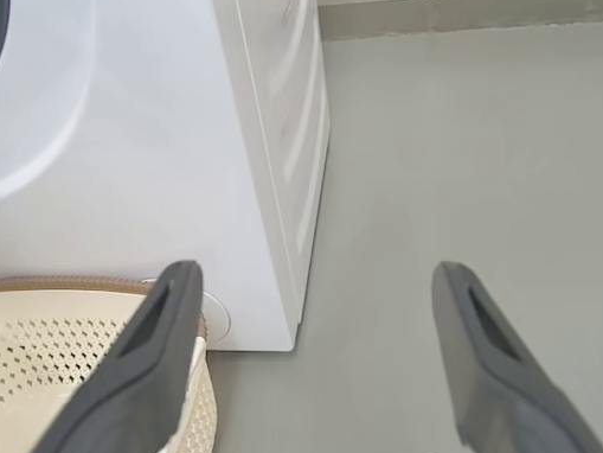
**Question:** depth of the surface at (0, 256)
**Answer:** 55.5 centimeters

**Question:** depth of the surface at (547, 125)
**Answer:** 91.0 centimeters

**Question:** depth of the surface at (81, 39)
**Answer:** 40.7 centimeters

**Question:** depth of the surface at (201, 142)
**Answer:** 43.9 centimeters

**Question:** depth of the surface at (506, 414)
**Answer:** 7.6 centimeters

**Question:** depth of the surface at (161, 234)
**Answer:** 51.0 centimeters

